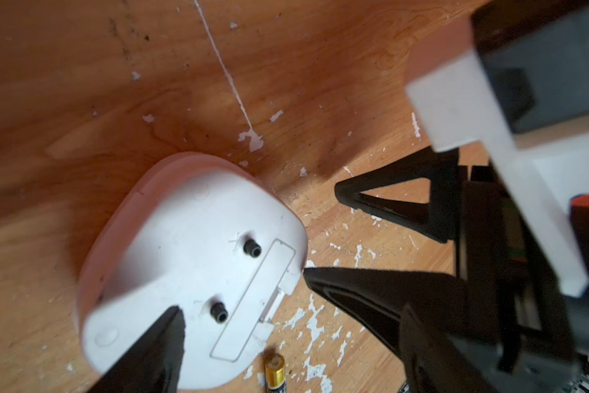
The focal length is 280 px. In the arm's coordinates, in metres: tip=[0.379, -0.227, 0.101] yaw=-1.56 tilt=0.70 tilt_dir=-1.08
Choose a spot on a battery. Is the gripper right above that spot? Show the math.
Battery: pixel (276, 363)
Going straight down, the gripper lands at: (240, 267)
Gap right in the picture: about 0.041 m
Gap up in the picture: about -0.097 m
Picture right, in the arm's axes = (cos(yaw), sin(yaw)) = (cos(-1.56), sin(-1.56)) = (0.011, -1.000)
Picture up, in the arm's axes = (-sin(yaw), cos(yaw)) = (1.000, 0.011)
Move = gap right * picture right + gap up * picture up = 0.041 * (0.011, -1.000) + (-0.097) * (1.000, 0.011) = (-0.097, -0.042) m
Target = tip + move = (0.379, -0.227) + (-0.097, -0.042) = (0.282, -0.269) m
Distance to move = sqrt((-0.097)^2 + (-0.042)^2) = 0.106 m
Lined up (within 0.02 m)? 0.106 >= 0.02, so no
